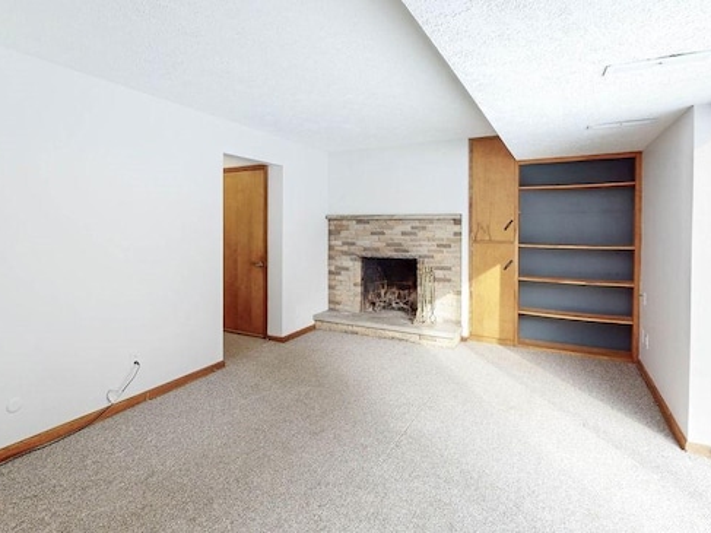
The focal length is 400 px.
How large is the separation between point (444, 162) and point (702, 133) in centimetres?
261

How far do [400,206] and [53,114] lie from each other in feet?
11.2

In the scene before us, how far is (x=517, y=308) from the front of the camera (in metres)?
4.37

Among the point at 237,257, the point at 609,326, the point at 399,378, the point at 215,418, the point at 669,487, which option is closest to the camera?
the point at 669,487

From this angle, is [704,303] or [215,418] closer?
[704,303]

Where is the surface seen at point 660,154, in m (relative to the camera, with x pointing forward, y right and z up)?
(3.00, 2.34, 0.86)

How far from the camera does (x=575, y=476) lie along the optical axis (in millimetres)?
2038

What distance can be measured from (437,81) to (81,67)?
2243 millimetres

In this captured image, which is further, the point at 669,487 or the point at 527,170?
the point at 527,170

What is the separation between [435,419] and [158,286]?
7.58 ft

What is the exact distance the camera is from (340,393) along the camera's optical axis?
3.15 m

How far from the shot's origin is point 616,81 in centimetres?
198

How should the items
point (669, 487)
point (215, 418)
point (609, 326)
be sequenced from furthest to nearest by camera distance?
point (609, 326) > point (215, 418) > point (669, 487)

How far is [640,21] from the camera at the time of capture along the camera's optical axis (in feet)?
4.67

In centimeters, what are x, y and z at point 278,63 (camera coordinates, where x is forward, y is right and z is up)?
(241, -46, 121)

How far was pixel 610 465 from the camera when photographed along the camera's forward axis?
84.2 inches

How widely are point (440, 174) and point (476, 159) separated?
0.44 m

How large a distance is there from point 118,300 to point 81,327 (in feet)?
0.98

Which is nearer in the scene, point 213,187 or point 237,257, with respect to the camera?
point 213,187

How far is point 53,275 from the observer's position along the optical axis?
2.51m

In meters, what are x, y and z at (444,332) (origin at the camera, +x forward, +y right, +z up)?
(4.38, 0.99, -0.72)

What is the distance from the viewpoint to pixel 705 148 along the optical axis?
2.19 metres

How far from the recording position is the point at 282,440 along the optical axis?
8.04 feet
